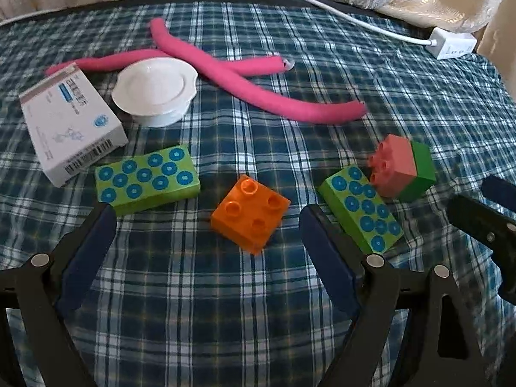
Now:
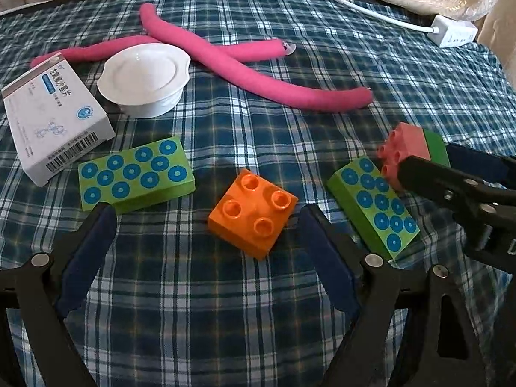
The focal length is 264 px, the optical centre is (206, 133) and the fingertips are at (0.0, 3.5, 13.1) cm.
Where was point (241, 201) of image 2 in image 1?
[240, 203]
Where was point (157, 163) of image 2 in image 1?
[167, 168]
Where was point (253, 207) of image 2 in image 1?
[251, 208]
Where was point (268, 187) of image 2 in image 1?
[265, 191]
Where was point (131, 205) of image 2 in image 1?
[143, 205]
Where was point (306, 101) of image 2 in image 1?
[303, 114]
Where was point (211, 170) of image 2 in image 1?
[214, 175]
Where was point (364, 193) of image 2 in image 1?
[351, 198]
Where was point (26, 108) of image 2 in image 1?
[44, 114]
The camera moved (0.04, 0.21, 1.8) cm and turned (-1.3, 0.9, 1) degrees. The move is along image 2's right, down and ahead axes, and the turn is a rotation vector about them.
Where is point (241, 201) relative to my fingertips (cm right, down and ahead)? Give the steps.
Same point in image 1: (240, 203)
Lens distortion: small
Without the rotation = (240, 203) rotated by (1.3, -0.9, -1) degrees = (237, 196)
Disparity in y = 196 - 201 = -5 px, too small to triangulate
Estimated depth ≈ 11.7 cm
Right of the camera = (x - centre x) * depth / focal length = (241 - 206) * 11.7 / 264 = 1.6 cm
Down from the camera = (y - centre y) * depth / focal length = (201 - 133) * 11.7 / 264 = 3.0 cm
From the fingertips = (right, down, depth) - fingertips = (1.6, 3.0, 11.7) - (0.0, 3.5, 13.1) = (1.6, -0.5, -1.4) cm
Is that point where the fingertips would close? yes
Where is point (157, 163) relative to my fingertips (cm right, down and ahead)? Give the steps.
Same point in image 1: (167, 168)
Lens distortion: small
Without the rotation = (167, 168) rotated by (1.3, -0.9, -1) degrees = (163, 163)
Disparity in x = 163 - 157 = 6 px, too small to triangulate
Estimated depth ≈ 13.5 cm
Right of the camera = (x - centre x) * depth / focal length = (157 - 206) * 13.5 / 264 = -2.5 cm
Down from the camera = (y - centre y) * depth / focal length = (163 - 133) * 13.5 / 264 = 1.5 cm
From the fingertips = (right, down, depth) - fingertips = (-2.5, 1.5, 13.5) - (0.0, 3.5, 13.1) = (-2.5, -2.0, 0.4) cm
Is that point where the fingertips would close? maybe
